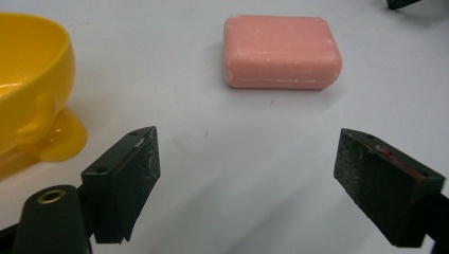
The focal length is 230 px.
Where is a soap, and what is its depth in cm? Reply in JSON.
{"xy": [281, 51], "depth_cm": 14.5}
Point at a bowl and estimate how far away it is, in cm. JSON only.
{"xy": [29, 87], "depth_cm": 8.9}
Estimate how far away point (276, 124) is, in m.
0.150
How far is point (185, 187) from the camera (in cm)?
12.5
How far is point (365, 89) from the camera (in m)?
0.170
